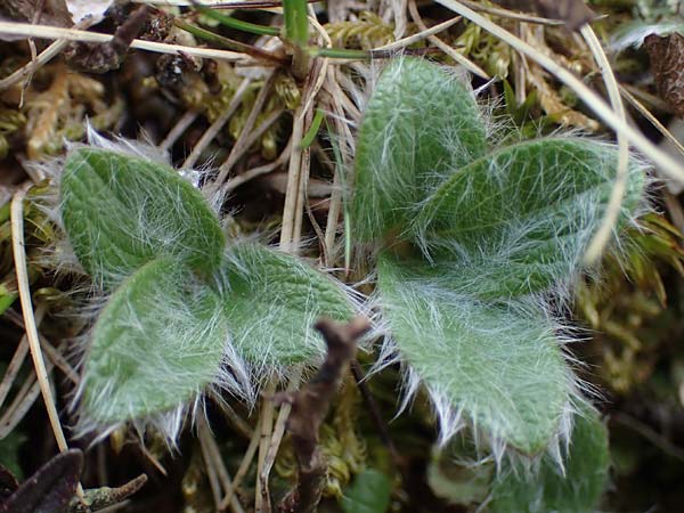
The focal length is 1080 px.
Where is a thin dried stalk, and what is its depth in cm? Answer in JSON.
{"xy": [30, 314], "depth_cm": 9.4}
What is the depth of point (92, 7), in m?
0.102
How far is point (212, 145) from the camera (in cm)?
10.6
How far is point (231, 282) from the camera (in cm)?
9.6
